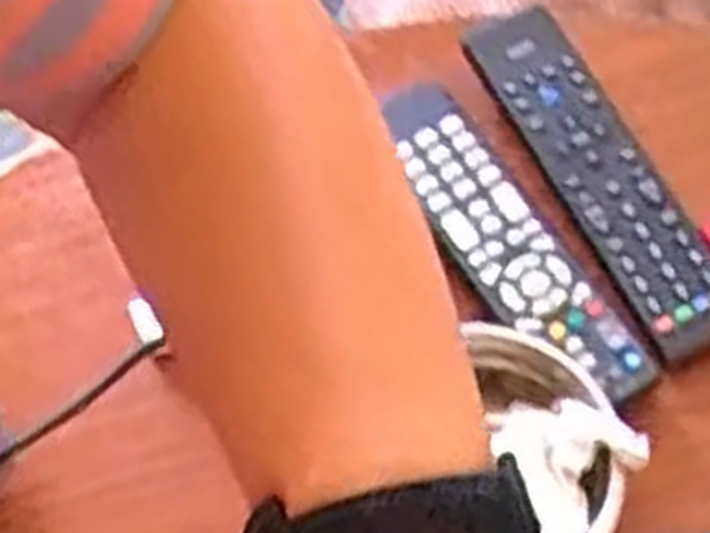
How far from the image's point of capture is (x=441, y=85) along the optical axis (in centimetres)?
67.3

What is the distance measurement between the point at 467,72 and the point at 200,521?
241mm

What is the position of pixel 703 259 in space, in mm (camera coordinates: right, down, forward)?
(157, -4, 626)

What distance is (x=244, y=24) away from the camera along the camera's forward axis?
1.138 ft

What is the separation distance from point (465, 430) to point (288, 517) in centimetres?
4.6

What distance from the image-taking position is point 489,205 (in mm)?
641

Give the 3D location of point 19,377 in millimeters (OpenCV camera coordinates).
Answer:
(-148, 50, 651)

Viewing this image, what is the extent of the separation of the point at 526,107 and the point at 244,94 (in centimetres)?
33.4

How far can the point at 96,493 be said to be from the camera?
0.624m

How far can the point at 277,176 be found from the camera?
1.126 ft

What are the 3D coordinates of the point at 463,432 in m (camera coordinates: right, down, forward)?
(0.026, 0.039, 0.329)

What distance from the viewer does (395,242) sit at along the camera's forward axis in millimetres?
347

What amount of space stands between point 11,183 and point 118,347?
0.311ft

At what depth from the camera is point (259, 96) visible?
0.345m

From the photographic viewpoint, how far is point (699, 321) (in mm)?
612

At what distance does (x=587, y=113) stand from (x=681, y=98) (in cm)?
7.7

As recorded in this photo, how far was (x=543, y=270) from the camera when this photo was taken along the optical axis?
0.628 metres
